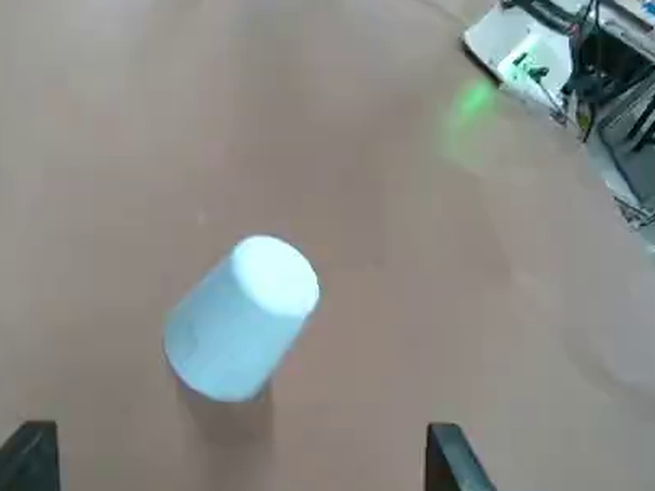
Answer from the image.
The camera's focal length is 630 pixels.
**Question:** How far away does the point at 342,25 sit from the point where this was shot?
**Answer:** About 89.8 cm

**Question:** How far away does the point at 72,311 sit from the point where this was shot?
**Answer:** About 37.0 cm

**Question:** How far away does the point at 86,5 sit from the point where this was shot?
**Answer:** About 58.2 cm

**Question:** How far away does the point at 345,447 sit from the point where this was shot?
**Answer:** About 42.3 cm

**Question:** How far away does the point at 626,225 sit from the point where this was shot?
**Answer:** About 98.7 cm

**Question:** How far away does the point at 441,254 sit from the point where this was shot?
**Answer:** About 64.6 cm

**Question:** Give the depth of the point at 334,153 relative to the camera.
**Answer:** About 65.7 cm

